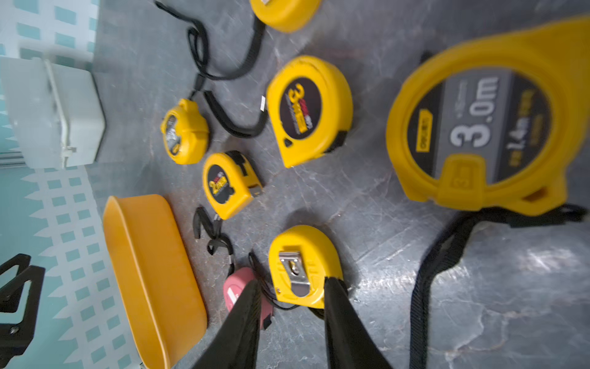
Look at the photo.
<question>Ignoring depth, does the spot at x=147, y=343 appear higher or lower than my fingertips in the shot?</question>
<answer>Lower.</answer>
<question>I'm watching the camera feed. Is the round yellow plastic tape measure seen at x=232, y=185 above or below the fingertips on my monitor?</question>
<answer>Above.</answer>
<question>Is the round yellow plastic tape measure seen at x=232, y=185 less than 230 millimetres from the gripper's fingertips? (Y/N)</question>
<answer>Y.</answer>
